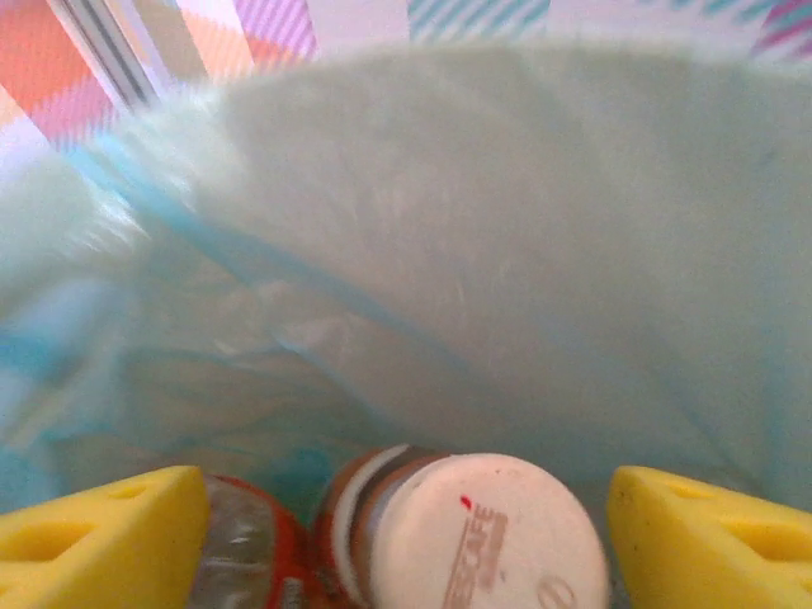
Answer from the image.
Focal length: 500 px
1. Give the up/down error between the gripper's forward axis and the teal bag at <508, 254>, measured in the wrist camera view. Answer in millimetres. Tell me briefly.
Around 26 mm up, I think.
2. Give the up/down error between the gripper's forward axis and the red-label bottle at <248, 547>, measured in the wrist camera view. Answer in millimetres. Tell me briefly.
Around 57 mm down, I think.
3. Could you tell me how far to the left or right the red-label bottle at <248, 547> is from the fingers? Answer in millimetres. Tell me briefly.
Maybe 47 mm left.
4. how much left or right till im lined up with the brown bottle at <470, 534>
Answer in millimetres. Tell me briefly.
Best guess: 8 mm right.
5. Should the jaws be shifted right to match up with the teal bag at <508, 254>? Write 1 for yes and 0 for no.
1
